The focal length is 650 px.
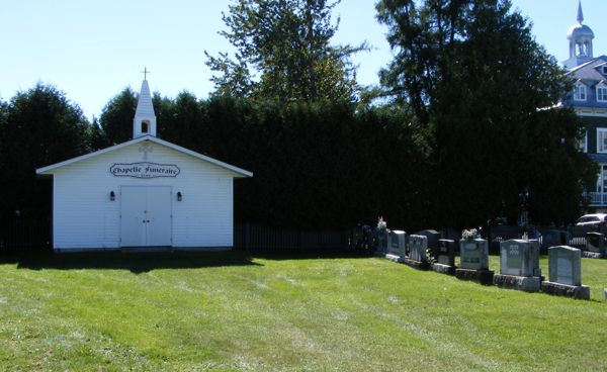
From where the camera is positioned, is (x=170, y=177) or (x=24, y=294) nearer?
(x=24, y=294)

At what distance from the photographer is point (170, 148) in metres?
24.9

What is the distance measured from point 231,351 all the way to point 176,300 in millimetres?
3958

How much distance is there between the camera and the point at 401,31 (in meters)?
35.2

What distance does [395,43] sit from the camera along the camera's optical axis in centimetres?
3556

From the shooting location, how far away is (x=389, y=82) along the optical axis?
116ft

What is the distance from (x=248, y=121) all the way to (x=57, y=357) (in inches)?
852

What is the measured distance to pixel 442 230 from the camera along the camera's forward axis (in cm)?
3095

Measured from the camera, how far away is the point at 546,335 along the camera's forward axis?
395 inches

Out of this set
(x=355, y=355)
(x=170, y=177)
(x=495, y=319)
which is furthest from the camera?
(x=170, y=177)

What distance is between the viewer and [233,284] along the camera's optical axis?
1568cm

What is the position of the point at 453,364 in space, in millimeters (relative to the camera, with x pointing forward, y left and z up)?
(8555, -1971, -2343)

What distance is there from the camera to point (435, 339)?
32.7 feet

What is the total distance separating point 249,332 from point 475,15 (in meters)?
27.4

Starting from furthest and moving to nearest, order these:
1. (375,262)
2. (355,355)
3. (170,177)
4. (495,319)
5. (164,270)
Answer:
(170,177), (375,262), (164,270), (495,319), (355,355)

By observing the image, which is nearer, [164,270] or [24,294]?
[24,294]

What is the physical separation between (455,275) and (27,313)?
11097mm

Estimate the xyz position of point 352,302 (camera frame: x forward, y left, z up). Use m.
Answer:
(13.10, -0.99, -2.35)

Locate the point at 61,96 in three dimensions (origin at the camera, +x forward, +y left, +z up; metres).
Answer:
(29.34, 10.90, 4.03)

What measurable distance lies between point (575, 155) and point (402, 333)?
25.2m

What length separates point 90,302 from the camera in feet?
37.6

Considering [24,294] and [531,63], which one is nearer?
[24,294]

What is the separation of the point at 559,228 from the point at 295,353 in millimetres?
26650
